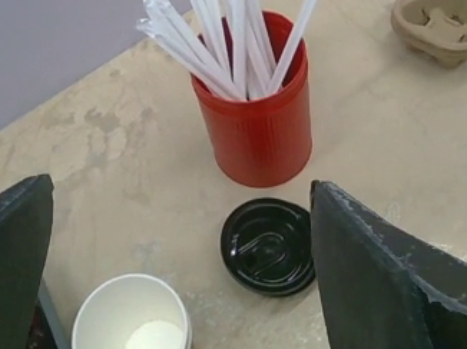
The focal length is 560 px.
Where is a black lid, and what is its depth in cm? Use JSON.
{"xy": [265, 241], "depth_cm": 51.3}
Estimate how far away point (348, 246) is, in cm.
10.9
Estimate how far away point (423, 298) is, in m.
0.075
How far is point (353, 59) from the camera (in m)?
0.656
